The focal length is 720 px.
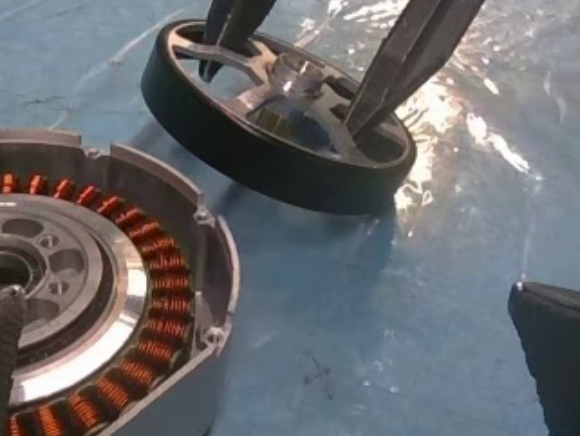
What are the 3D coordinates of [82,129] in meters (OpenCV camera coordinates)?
(-0.071, -0.030, 0.240)

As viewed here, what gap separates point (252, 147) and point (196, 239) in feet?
0.164

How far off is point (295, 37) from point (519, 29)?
11.4 centimetres

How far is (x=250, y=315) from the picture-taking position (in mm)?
192

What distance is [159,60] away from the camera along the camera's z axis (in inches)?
8.23

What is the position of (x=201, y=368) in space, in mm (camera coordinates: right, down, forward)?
(-15, 26, 120)

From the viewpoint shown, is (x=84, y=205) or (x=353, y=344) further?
(x=353, y=344)

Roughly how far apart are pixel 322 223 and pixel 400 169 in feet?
0.097

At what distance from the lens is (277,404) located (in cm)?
17.0

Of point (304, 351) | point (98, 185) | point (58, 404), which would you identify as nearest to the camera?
point (58, 404)

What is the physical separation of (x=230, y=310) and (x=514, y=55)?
255mm

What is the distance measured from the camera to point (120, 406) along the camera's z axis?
0.113 metres

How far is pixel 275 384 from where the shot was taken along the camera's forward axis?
174 mm

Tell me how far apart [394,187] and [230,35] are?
0.070 meters

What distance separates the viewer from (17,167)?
161 millimetres

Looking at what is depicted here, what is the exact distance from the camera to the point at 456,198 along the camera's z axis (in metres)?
0.247

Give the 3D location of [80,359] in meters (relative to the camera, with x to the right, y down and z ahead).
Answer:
(-0.036, 0.024, 0.117)

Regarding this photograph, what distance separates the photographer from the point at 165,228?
154mm

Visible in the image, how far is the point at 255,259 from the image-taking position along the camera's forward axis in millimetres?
209

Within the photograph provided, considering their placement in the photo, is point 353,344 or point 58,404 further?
point 353,344

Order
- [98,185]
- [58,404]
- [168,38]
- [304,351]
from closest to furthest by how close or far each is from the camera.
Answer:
[58,404]
[98,185]
[304,351]
[168,38]

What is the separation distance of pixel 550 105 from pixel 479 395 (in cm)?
16.6

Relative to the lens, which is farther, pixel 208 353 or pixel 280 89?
pixel 280 89
